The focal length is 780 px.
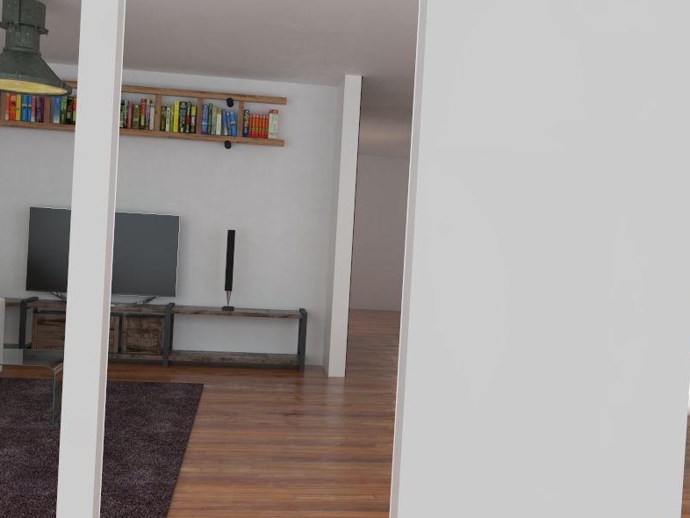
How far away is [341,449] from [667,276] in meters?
2.56

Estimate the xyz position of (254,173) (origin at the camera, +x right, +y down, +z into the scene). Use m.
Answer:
(-0.81, -0.76, 6.90)

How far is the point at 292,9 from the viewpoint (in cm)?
462

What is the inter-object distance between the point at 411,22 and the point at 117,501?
10.5 ft

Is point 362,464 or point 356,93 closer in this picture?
point 362,464

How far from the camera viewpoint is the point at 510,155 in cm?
204

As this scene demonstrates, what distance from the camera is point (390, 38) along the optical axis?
16.9ft

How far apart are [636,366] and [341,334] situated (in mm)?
4476

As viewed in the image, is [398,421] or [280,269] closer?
[398,421]

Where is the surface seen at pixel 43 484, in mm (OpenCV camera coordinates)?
(-1315, 982, 3409)

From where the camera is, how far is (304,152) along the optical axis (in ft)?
22.8

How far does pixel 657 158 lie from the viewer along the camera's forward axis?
2094 millimetres

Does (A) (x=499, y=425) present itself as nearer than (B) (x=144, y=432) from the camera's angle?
Yes

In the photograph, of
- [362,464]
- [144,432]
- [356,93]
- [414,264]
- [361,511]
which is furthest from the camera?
[356,93]

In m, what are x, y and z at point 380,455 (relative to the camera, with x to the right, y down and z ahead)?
(0.19, 1.06, 4.23)

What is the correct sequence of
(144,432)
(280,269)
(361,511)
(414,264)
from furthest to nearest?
(280,269) > (144,432) > (361,511) > (414,264)

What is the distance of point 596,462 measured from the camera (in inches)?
82.8

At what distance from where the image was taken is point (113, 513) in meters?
3.11

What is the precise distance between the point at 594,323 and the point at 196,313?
191 inches

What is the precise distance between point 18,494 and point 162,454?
2.69 ft

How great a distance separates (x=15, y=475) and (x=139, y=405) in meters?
1.51

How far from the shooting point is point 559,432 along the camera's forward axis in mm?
2088

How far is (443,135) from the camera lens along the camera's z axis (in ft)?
6.63
